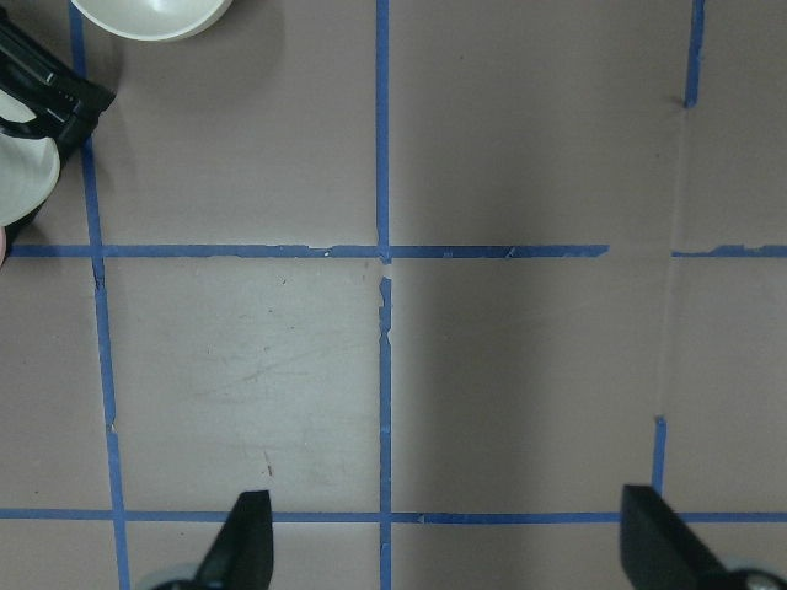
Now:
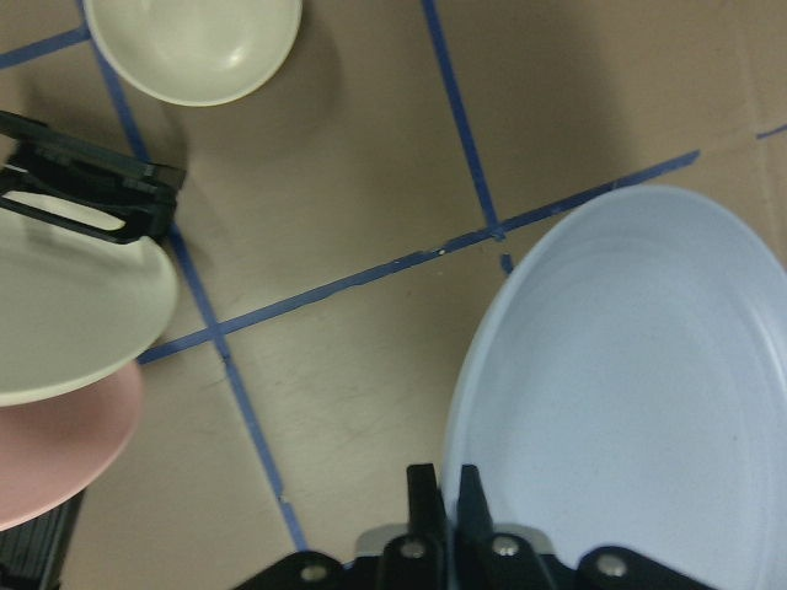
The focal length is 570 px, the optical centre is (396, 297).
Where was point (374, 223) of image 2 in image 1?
[272, 204]
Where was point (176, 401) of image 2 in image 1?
[42, 301]
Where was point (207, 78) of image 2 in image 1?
[152, 17]
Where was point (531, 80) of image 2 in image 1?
[463, 122]
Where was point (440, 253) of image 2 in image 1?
[325, 255]
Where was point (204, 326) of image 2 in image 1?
[88, 242]
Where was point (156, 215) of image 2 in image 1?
[69, 125]
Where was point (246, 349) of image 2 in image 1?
[119, 278]
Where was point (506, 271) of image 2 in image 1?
[382, 294]
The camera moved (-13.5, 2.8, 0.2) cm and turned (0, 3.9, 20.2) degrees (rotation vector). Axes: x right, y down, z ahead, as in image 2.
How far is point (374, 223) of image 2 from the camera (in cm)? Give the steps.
Same point in image 1: (272, 204)
Lens distortion: small
With the camera's turn undone = (272, 204) rotated by (0, -3.9, -20.2) degrees = (206, 259)
Disparity in x = 206 − 374 = -168 px
Pixels from centre = 206 − 396 = -190 px
Depth = (focal length × move right − pixels from centre × move ahead) ÷ disparity = (570 × (-13.5) − (-190) × 0.2) ÷ (-168) = (-7695 − (-38)) ÷ (-168) = -7657 ÷ (-168) = 45.6 cm
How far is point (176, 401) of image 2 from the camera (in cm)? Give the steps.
Same point in image 1: (42, 301)
Lens distortion: small
With the camera's turn undone = (42, 301) rotated by (0, -3.9, -20.2) degrees = (11, 436)
Disparity in x = 11 − 176 = -165 px
Pixels from centre = 11 − 396 = -385 px
Depth = (focal length × move right − pixels from centre × move ahead) ÷ disparity = (570 × (-13.5) − (-385) × 0.2) ÷ (-165) = (-7695 − (-77)) ÷ (-165) = -7618 ÷ (-165) = 46.2 cm
